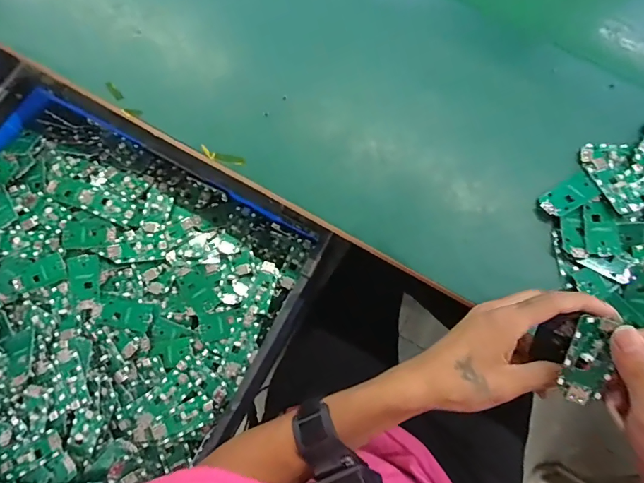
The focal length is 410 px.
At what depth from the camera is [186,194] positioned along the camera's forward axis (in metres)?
0.524

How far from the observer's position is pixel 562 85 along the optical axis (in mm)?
455

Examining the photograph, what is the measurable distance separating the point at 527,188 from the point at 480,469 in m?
0.353

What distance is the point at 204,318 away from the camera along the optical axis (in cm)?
48.5

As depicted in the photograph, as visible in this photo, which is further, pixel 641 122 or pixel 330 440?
pixel 641 122

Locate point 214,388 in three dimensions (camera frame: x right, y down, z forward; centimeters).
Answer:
(-12.2, 16.5, 46.8)

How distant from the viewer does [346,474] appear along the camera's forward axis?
1.062 feet

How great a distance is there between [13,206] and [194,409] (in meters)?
0.331

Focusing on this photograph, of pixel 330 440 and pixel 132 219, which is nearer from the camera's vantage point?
pixel 330 440

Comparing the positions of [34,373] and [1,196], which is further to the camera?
[1,196]

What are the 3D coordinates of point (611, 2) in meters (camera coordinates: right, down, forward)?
(0.503, -0.415, 0.719)

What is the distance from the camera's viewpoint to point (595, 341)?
297 millimetres

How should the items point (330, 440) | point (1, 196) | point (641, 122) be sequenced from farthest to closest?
point (1, 196) → point (641, 122) → point (330, 440)

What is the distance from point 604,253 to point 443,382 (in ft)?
0.744

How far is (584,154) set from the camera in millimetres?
435

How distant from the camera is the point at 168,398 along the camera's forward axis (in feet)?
1.499

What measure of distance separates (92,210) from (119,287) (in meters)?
0.097

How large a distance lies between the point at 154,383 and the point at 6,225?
10.37 inches

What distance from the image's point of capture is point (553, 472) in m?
1.020

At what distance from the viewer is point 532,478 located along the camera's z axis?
40.91 inches

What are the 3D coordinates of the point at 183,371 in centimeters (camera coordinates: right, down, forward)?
(-15.6, 14.7, 46.7)

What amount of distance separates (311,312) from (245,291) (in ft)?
0.534

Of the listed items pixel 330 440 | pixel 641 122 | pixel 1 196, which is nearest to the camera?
pixel 330 440
